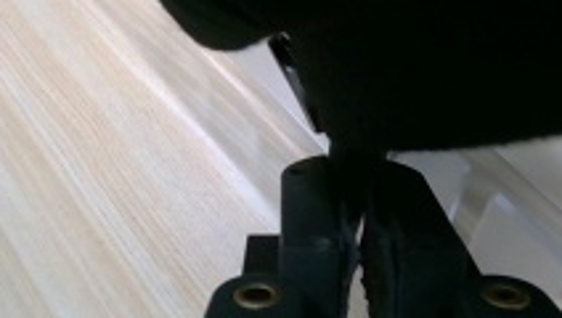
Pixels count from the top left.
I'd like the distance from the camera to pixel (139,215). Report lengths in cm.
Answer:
22.6 cm
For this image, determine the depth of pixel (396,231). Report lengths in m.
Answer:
0.082 m
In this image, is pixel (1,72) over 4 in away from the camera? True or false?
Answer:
True
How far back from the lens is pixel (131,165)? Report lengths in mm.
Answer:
239 mm
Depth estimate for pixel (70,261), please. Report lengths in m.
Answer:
0.216 m
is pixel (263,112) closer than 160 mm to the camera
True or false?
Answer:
False
